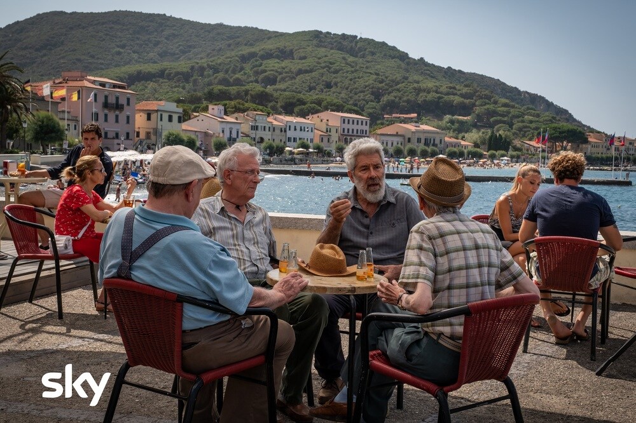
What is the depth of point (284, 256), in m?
3.275
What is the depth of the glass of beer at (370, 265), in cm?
318.4
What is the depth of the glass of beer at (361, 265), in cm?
313.5
